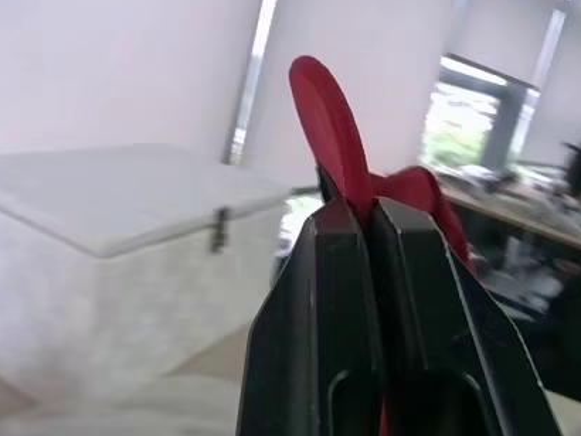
Operator: What's the 3D distance pixel x=257, y=256 to pixel x=347, y=179?
A. 0.51m
B. 1.79m
C. 0.95m
Robot: A
Operator: Pixel x=347, y=179 — depth?
A. 0.04m
B. 0.19m
C. 0.09m
Robot: C
Operator: Tell me how far into the scene pixel x=186, y=289 sits, measured from the camera.
A. 0.33m
B. 0.22m
C. 0.51m
D. 0.77m
Robot: C
